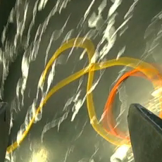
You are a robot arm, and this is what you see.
1. Which is farther out, point 81,24 or point 29,113?
point 29,113
2. closer one? point 159,47 / point 68,20
point 159,47
3. Measured from the camera, is point 156,43 farther than point 26,42?
no
